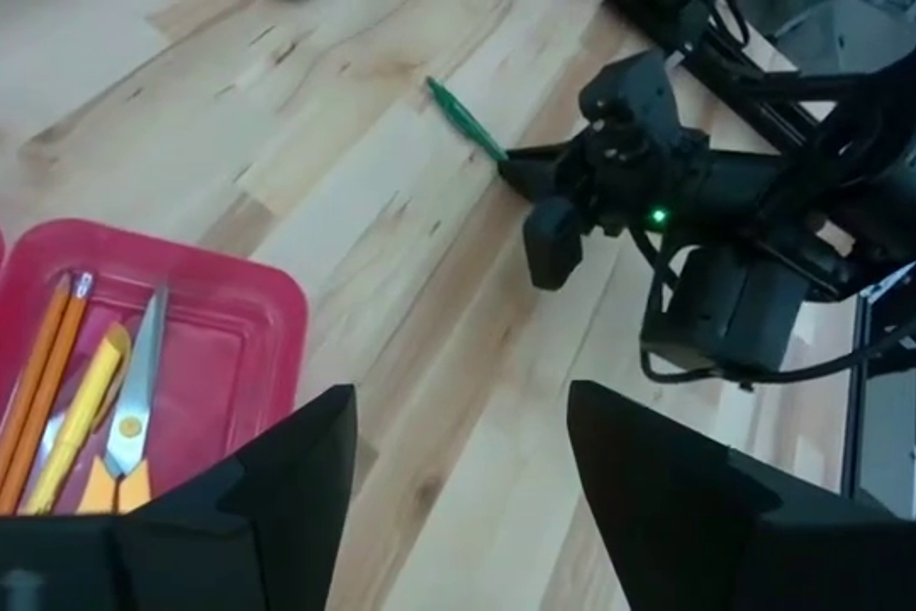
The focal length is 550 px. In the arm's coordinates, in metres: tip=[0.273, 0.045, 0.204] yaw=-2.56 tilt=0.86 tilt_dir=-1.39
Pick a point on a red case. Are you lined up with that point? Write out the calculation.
Red case: pixel (224, 323)
Spot straight below the gripper: (262, 502)
Offset right in the image ≈ -0.033 m
Offset up in the image ≈ 0.094 m
Image right, in the arm's axes = (cos(yaw), sin(yaw)) = (cos(-2.56), sin(-2.56)) = (-0.836, -0.549)
Image up, in the arm's axes = (-sin(yaw), cos(yaw)) = (0.549, -0.836)
Move = offset right · image right + offset up · image up = -0.033 · (-0.836, -0.549) + 0.094 · (0.549, -0.836) = (0.079, -0.060) m
Goal = tip + move = (0.273, 0.045) + (0.079, -0.060) = (0.352, -0.015) m
Length of the move = √(0.079² + (-0.060)²) = 0.099 m
Lined up (within 0.02 m)? 0.099 ≥ 0.02, so no
